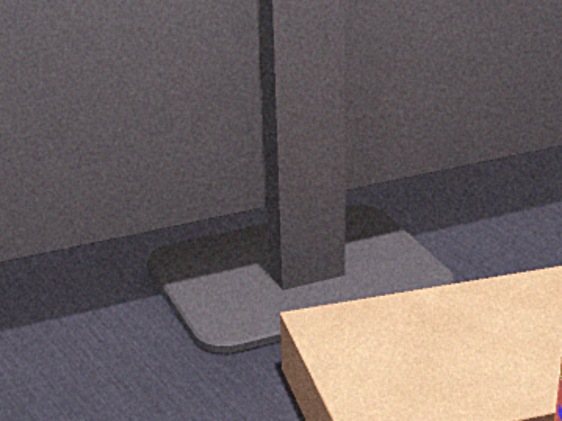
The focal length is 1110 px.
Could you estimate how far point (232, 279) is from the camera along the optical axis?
0.895 metres

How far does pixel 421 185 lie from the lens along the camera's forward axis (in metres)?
1.066

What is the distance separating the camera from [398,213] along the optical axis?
1014 millimetres

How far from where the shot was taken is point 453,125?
2.984 ft

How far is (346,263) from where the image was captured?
2.994 ft
